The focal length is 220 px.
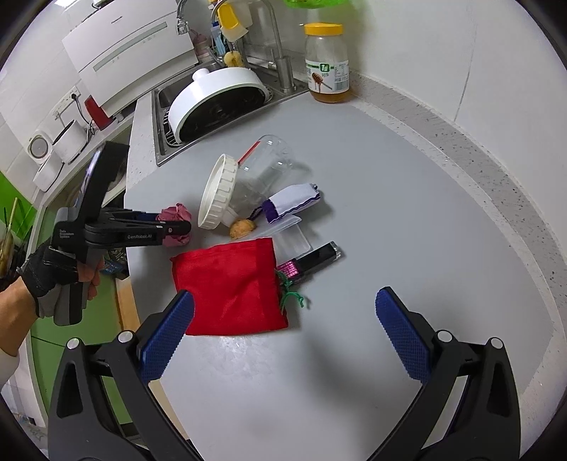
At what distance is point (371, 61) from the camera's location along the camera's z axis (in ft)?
1.004

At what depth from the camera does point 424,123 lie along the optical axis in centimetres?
29.0

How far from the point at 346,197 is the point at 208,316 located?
0.723 ft

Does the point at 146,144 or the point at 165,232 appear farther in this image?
the point at 146,144

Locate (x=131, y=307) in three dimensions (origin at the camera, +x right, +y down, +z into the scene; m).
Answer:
(-1.017, 0.522, 1.131)

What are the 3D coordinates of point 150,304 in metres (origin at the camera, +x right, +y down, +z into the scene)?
(-0.181, 0.101, 0.244)

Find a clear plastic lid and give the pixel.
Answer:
(290, 240)

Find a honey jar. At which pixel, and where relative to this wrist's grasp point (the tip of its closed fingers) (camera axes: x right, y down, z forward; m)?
(325, 64), offset (0.077, -0.342, 0.184)

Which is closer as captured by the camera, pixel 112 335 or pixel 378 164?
pixel 378 164

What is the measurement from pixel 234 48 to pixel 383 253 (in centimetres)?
70.9

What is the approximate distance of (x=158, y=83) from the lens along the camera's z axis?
0.772m

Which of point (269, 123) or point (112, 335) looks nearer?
point (269, 123)

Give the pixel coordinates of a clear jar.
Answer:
(262,173)

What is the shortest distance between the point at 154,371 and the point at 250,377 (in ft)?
0.532

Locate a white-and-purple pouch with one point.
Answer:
[290,204]

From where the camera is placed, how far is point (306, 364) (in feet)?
0.616

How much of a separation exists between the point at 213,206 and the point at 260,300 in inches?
4.31

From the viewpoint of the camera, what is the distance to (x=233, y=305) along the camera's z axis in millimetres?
201

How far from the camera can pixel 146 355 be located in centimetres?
5.8

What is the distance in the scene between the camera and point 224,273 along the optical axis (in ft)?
0.670

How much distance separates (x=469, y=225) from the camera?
22.3 cm

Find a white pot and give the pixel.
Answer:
[216,95]

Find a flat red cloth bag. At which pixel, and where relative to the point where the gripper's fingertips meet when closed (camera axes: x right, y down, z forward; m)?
[230,287], offset (-0.052, 0.019, 0.073)
